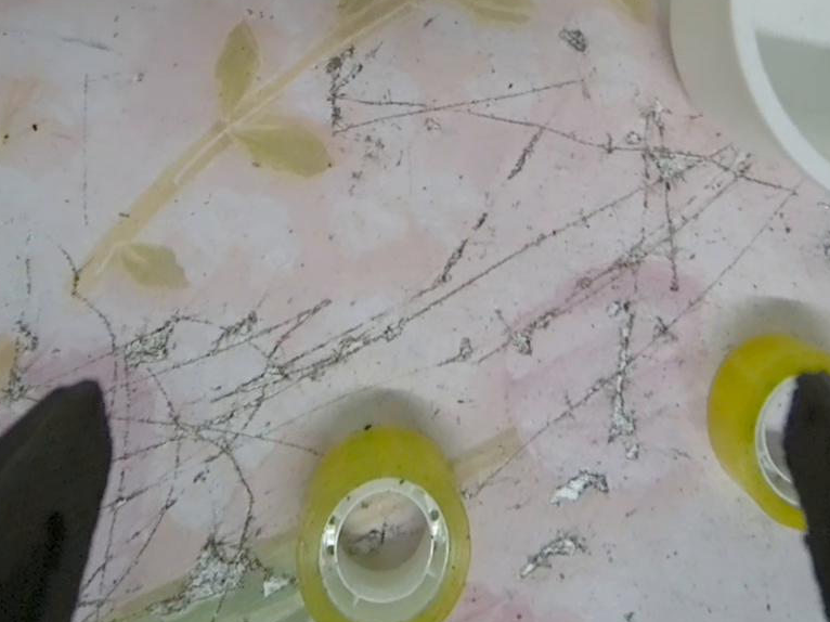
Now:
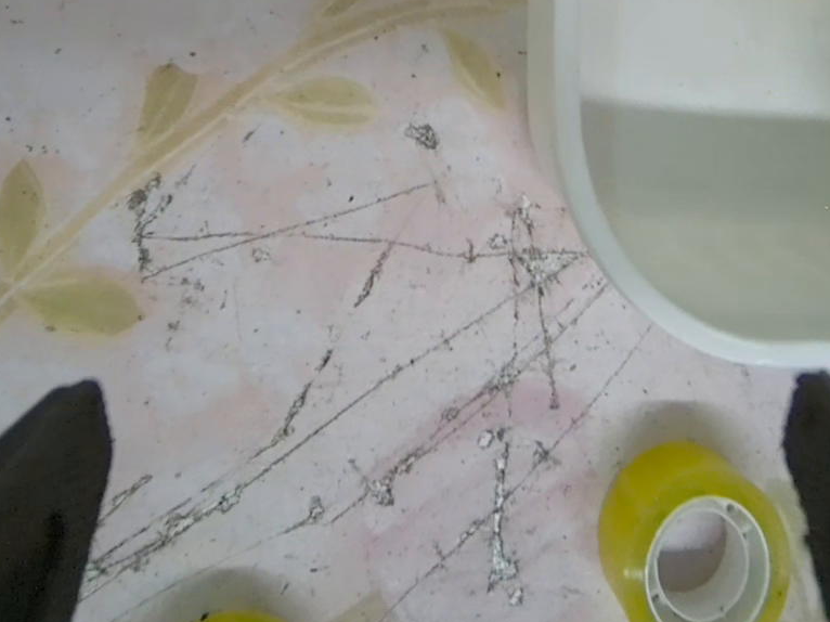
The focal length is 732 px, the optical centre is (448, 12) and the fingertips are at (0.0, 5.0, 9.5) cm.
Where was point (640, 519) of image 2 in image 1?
[747, 394]
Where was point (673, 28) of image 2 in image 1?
out of view
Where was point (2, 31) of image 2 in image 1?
out of view
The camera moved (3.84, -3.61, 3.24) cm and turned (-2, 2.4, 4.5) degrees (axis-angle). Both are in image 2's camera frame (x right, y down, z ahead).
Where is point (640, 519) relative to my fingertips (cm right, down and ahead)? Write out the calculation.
Match in image 1: (747, 394)
Lens distortion: small
Without the rotation = (747, 394) rotated by (2, -2.4, -4.5) degrees = (734, 334)
Disparity in y = 334 - 519 = -185 px
Pixels from centre = 334 - 12 = 322 px
Depth = (focal length * move down - pixels from centre * move ahead) / disparity = (732 * (-3.61) - 322 * 3.24) / (-185) = (-2642.52 - 1043.28) / (-185) = -3685.8 / (-185) = 19.9 cm
Right of the camera ≈ 5.2 cm
Down from the camera ≈ 12.9 cm
Offset = (right, down, depth) - fingertips = (5.2, 12.9, 19.9) - (0.0, 5.0, 9.5) = (5.2, 7.9, 10.4) cm
Between the fingers? no
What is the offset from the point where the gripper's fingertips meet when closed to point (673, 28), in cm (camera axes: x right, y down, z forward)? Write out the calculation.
Match in image 1: out of view, so can't triangulate
Depth by eye ≈ 22.1 cm
Right of the camera = (x - centre x) * depth / focal length = (673 - 448) * 22.1 / 732 = 6.8 cm
Down from the camera = (y - centre y) * depth / focal length = (28 - 12) * 22.1 / 732 = 0.5 cm
Offset = (right, down, depth) - fingertips = (6.8, 0.5, 22.1) - (0.0, 5.0, 9.5) = (6.8, -4.5, 12.6) cm
Between the fingers? no
